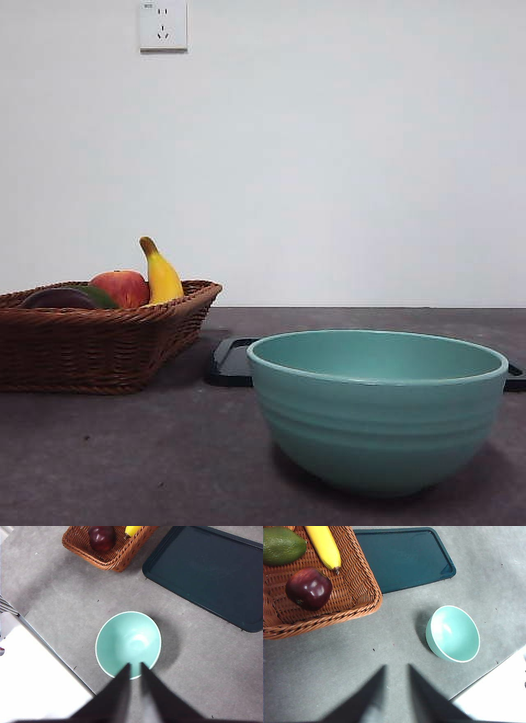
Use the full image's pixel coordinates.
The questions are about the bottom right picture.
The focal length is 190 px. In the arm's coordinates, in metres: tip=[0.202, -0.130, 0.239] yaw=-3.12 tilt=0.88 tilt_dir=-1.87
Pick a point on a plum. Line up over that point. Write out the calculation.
Plum: at (309, 588)
Spot straight below the gripper: (350, 698)
Gap right in the image ~ -0.086 m
Gap up in the image ~ 0.143 m
Image right, in the arm's axes = (cos(yaw), sin(yaw)) = (cos(-3.12), sin(-3.12)) = (-1.000, -0.022)
Image up, in the arm's axes = (-sin(yaw), cos(yaw)) = (0.022, -1.000)
Move = gap right * image right + gap up * image up = -0.086 * (-1.000, -0.022) + 0.143 * (0.022, -1.000) = (0.089, -0.141) m
New position = tip + move = (0.202, -0.130) + (0.089, -0.141) = (0.291, -0.271) m
Length of the move = sqrt(0.089**2 + (-0.141)**2) = 0.167 m
Already lined up (within 0.02 m)? 0.167 >= 0.02, so no
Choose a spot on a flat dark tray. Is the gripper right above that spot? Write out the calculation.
Flat dark tray: at (403, 559)
Spot straight below the gripper: (350, 698)
Gap right in the image ~ 0.088 m
Gap up in the image ~ 0.319 m
Image right, in the arm's axes = (cos(yaw), sin(yaw)) = (cos(-3.12), sin(-3.12)) = (-1.000, -0.022)
Image up, in the arm's axes = (-sin(yaw), cos(yaw)) = (0.022, -1.000)
Move = gap right * image right + gap up * image up = 0.088 * (-1.000, -0.022) + 0.319 * (0.022, -1.000) = (-0.081, -0.321) m
New position = tip + move = (0.202, -0.130) + (-0.081, -0.321) = (0.121, -0.451) m
Length of the move = sqrt((-0.081)**2 + (-0.321)**2) = 0.331 m
Lined up (within 0.02 m)? 0.331 >= 0.02, so no
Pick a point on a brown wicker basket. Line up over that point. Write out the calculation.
Brown wicker basket: at (358, 595)
Spot straight below the gripper: (350, 698)
Gap right in the image ~ -0.010 m (as if seen from straight overhead; perspective puts the point's pixel right of the landing spot)
Gap up in the image ~ 0.177 m
Image right, in the arm's axes = (cos(yaw), sin(yaw)) = (cos(-3.12), sin(-3.12)) = (-1.000, -0.022)
Image up, in the arm's axes = (-sin(yaw), cos(yaw)) = (0.022, -1.000)
Move = gap right * image right + gap up * image up = -0.010 * (-1.000, -0.022) + 0.177 * (0.022, -1.000) = (0.014, -0.177) m
New position = tip + move = (0.202, -0.130) + (0.014, -0.177) = (0.216, -0.307) m
Length of the move = sqrt(0.014**2 + (-0.177)**2) = 0.178 m
Already lined up (within 0.02 m)? 0.178 >= 0.02, so no
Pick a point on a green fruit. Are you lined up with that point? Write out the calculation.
Green fruit: at (281, 545)
Spot straight below the gripper: (350, 698)
Gap right in the image ~ -0.139 m
Gap up in the image ~ 0.211 m
Image right, in the arm's axes = (cos(yaw), sin(yaw)) = (cos(-3.12), sin(-3.12)) = (-1.000, -0.022)
Image up, in the arm's axes = (-sin(yaw), cos(yaw)) = (0.022, -1.000)
Move = gap right * image right + gap up * image up = -0.139 * (-1.000, -0.022) + 0.211 * (0.022, -1.000) = (0.144, -0.208) m
New position = tip + move = (0.202, -0.130) + (0.144, -0.208) = (0.346, -0.338) m
Length of the move = sqrt(0.144**2 + (-0.208)**2) = 0.253 m
Lined up (within 0.02 m)? 0.253 >= 0.02, so no
